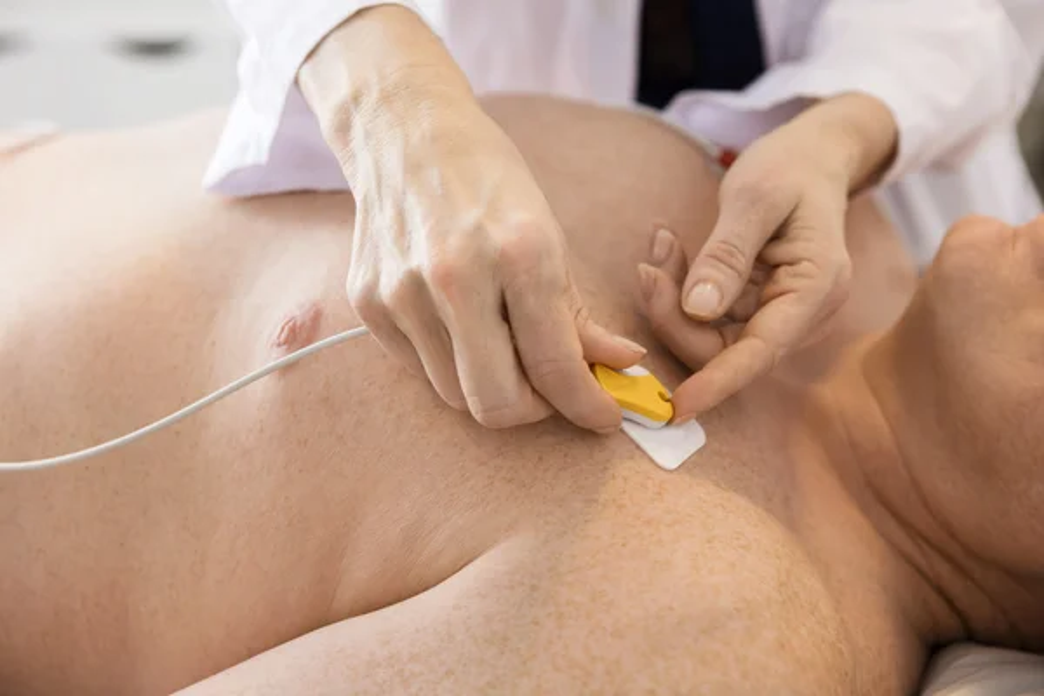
Could you tell me the width of the yellow electrode clip at (637, 395)? (in centimetres) No need to be exact. 2 cm
Depth to the yellow electrode clip at (637, 395), please. (in centimetres) No need to be exact. 60 cm
